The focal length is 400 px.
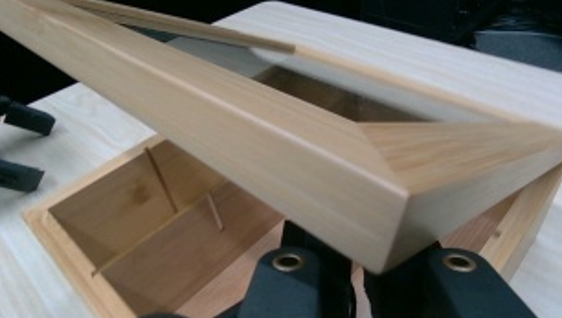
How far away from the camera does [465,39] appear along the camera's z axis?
173.6cm

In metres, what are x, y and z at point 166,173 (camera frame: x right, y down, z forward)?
(-0.081, 0.011, 0.294)

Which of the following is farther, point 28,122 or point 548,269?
point 28,122

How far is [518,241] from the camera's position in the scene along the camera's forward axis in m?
0.178

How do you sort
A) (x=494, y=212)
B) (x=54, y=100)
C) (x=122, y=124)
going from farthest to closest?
1. (x=54, y=100)
2. (x=122, y=124)
3. (x=494, y=212)

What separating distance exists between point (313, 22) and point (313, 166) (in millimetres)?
564

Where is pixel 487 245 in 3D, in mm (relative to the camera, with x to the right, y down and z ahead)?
(97, 41, 178)

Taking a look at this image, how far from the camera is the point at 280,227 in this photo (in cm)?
29.5

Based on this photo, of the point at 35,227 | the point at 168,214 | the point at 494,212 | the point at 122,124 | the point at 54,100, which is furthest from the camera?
the point at 54,100

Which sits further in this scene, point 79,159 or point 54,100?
point 54,100

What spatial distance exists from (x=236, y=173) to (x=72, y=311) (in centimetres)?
25.7

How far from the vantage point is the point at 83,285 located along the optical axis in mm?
199

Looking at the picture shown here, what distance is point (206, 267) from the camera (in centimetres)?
26.0

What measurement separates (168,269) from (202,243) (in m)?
0.025

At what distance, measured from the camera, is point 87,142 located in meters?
0.434

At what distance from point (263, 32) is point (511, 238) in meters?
0.484

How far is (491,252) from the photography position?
0.571 ft

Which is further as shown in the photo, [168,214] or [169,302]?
[168,214]

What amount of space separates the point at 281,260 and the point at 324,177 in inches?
0.77

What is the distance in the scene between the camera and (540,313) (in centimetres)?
22.0

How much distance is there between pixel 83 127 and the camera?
18.08 inches

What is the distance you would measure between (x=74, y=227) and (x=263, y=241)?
0.121 meters

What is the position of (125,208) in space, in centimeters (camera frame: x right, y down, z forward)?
(-10.5, 3.4, 28.3)
